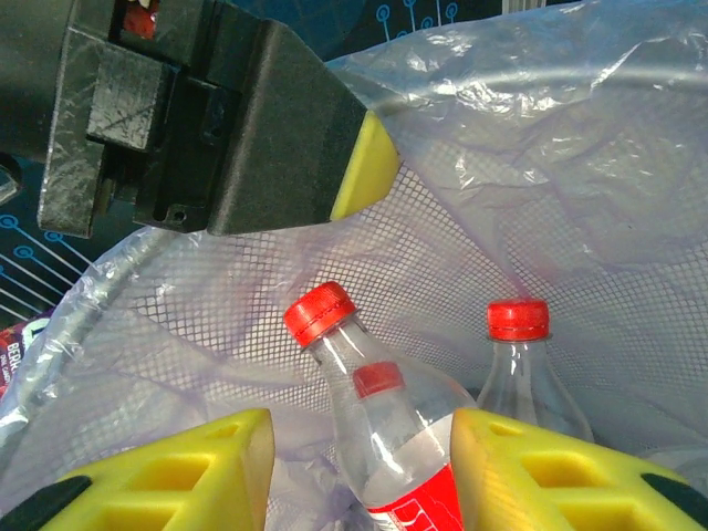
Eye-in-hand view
the depth at point (424, 117), in metres? -> 0.140 meters
Find the distance between the red-capped bottle at (393, 466) and the camera. [metres] -> 0.161 meters
Tell which is farther away: point (516, 453) or point (364, 117). -> point (364, 117)
